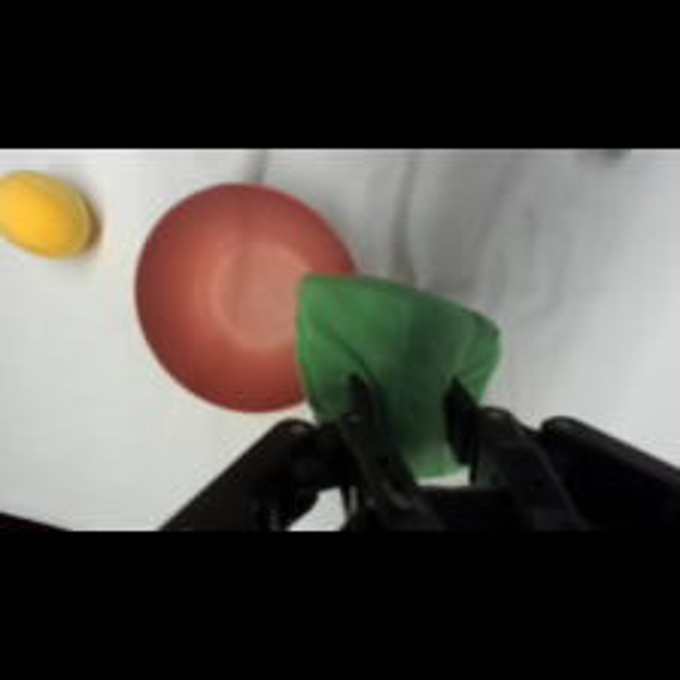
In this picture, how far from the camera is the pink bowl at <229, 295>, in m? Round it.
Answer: Maybe 0.34 meters.
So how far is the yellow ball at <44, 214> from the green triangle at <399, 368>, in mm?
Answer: I get 310 millimeters.
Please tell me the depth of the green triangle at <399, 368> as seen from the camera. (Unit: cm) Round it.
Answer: Looks like 15 centimeters.
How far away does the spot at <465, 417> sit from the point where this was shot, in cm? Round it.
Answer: I'd estimate 13 centimeters.
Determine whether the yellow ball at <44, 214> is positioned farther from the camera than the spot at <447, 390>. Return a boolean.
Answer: true
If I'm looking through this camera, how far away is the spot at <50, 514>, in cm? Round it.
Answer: 42 centimeters or so.
